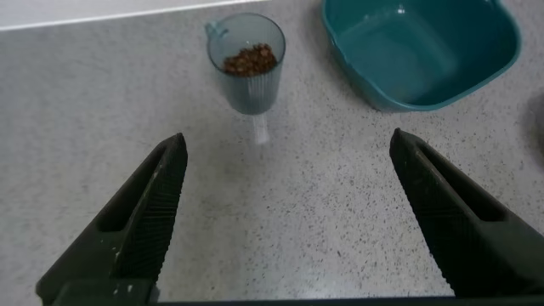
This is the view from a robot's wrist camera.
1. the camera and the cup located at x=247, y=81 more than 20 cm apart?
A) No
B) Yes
B
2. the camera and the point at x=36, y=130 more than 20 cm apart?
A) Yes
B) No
A
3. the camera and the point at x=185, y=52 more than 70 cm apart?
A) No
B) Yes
A
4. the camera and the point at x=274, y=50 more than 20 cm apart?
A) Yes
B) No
A
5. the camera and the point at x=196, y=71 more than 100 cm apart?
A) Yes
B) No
B
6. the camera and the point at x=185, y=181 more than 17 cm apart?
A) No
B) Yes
B
